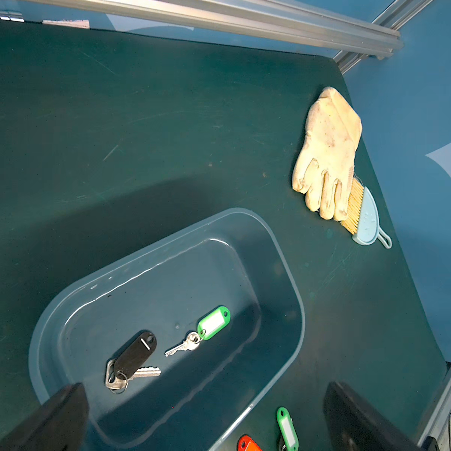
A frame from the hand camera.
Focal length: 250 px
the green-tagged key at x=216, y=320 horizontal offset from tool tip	0.011 m to the right
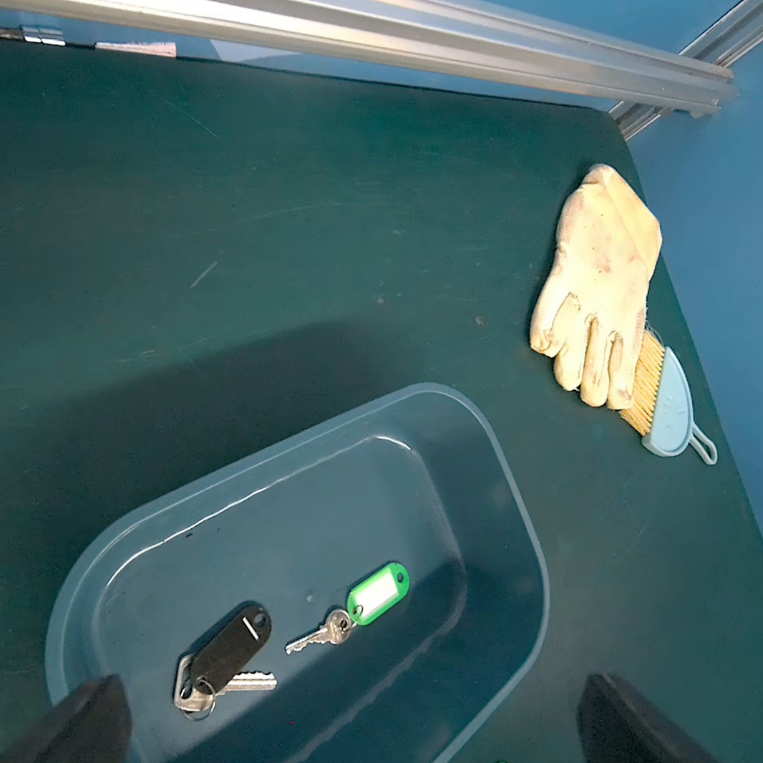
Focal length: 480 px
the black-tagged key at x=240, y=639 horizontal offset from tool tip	0.060 m to the left
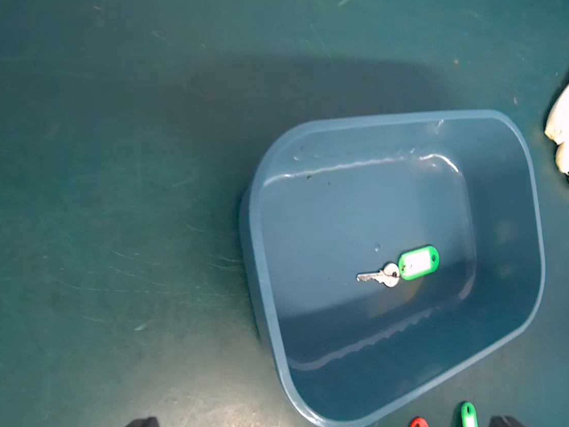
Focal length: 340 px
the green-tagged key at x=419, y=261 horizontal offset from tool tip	0.083 m to the right
